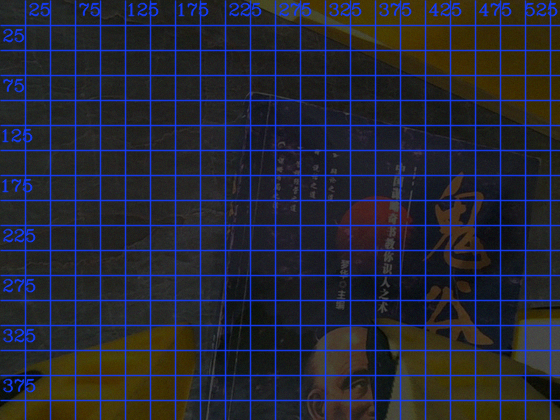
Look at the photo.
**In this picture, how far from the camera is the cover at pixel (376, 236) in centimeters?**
That's 15.2 centimeters.

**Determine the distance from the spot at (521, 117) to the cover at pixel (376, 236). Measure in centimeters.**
~14.4 centimeters

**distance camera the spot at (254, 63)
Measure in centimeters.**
It's about 15.4 centimeters away.

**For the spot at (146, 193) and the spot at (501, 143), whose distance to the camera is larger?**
It would be the spot at (501, 143).

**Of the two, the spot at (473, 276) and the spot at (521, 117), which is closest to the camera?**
That's the spot at (473, 276).

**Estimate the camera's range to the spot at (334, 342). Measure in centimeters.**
I'd estimate 14.4 centimeters.

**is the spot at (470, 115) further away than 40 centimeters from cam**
No.

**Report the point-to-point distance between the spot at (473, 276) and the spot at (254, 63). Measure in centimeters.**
~14.4 centimeters

